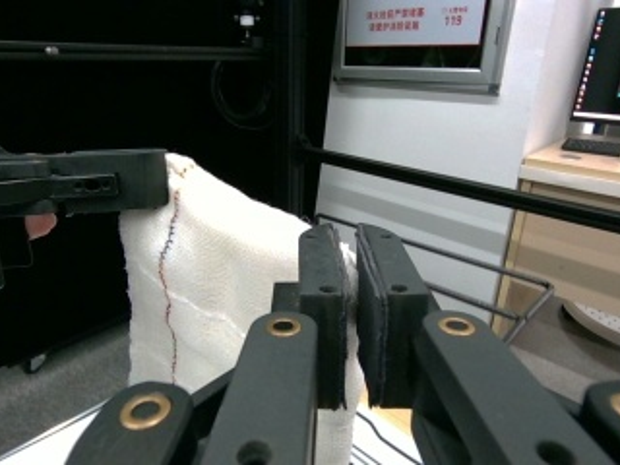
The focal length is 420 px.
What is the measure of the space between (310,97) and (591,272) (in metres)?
1.032

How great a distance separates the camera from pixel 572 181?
115.6 centimetres

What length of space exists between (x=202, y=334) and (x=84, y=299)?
148.8 cm

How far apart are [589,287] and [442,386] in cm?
144.2

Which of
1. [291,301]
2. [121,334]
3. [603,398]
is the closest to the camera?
[603,398]

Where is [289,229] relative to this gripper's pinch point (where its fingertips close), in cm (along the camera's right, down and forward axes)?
(-1.6, -0.8, 3.6)

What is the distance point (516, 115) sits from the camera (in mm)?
1216

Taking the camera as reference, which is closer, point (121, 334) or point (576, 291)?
point (576, 291)

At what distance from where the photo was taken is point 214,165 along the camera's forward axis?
1.496 metres

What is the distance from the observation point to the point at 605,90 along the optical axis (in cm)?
139.1

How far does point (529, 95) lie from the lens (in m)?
1.180

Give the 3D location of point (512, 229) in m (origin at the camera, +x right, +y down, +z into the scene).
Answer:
(0.650, -0.009, 1.350)

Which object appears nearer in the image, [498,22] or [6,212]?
[6,212]

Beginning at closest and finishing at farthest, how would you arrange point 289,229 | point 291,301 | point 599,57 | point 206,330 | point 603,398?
point 603,398 → point 291,301 → point 289,229 → point 206,330 → point 599,57

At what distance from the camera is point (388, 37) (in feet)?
4.643

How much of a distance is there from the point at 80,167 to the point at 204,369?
96 millimetres

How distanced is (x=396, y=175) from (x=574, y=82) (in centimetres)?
75.2

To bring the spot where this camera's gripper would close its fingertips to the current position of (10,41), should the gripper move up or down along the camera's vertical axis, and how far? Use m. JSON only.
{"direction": "up", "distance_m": 0.426}

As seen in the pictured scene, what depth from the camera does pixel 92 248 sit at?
1.417 meters

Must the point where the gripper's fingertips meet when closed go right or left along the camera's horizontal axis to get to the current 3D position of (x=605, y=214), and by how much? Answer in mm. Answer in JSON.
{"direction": "right", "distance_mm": 608}

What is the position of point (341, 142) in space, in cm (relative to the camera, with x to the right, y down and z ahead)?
(12.7, -35.9, 168.1)

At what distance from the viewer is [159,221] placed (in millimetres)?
179

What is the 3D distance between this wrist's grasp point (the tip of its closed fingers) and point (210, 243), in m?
0.072

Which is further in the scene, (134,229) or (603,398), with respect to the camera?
(134,229)

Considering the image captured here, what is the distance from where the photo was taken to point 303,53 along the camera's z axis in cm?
137.7

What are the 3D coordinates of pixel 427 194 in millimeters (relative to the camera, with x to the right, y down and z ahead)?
(417, -135, 1501)

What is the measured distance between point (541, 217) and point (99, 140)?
1338mm
